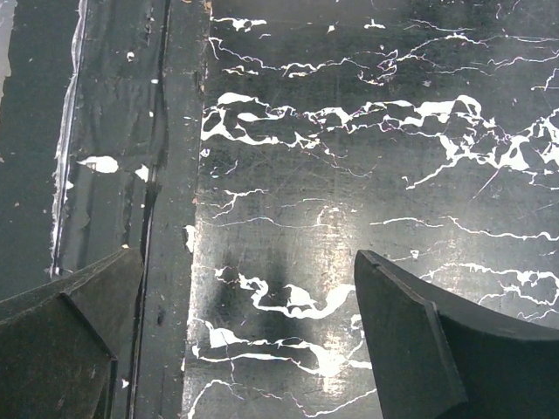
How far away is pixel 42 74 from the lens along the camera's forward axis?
0.938ft

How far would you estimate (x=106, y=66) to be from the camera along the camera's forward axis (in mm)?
292

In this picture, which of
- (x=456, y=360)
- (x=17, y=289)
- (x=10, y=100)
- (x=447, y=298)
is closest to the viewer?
(x=456, y=360)

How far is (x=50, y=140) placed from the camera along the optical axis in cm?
27.9

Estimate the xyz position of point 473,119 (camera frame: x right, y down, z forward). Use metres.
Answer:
(0.150, -0.070, 0.298)

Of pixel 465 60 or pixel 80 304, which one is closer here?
pixel 80 304

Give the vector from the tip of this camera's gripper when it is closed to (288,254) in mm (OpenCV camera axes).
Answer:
(20, 14, 128)

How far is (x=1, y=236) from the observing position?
10.49 inches

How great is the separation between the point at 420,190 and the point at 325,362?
14.4cm

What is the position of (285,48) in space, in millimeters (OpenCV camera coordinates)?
(4, -127, 300)

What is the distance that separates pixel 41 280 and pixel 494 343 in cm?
29.0

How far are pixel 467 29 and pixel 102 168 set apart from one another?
308 millimetres

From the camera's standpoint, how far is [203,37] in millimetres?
301

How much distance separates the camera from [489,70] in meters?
0.305

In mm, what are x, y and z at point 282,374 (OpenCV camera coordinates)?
(2, 116, 264)

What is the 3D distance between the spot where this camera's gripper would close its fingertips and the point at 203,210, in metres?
0.137

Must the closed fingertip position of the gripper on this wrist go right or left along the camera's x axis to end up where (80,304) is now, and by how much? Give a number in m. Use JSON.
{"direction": "left", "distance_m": 0.039}

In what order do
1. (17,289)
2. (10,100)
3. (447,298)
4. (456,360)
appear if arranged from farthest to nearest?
1. (10,100)
2. (17,289)
3. (447,298)
4. (456,360)

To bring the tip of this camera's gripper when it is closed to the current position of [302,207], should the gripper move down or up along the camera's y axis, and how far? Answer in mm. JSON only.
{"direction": "up", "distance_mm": 21}

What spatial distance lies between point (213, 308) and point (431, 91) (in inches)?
9.25

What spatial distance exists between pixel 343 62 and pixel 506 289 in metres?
0.210

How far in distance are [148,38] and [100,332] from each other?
0.261 metres

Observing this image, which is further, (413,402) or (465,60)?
(465,60)

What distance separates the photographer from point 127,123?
0.288 metres

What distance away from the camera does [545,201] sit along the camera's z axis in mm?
291

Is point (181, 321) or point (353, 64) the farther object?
point (353, 64)

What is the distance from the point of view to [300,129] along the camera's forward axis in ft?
0.954
